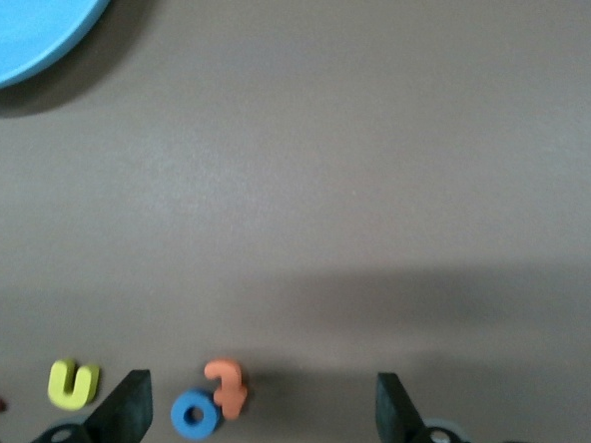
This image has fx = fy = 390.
In my own camera frame, to point at the blue plate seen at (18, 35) I have to go up.
The blue plate is positioned to the gripper's left.
The blue plate is at a depth of 20.2 centimetres.
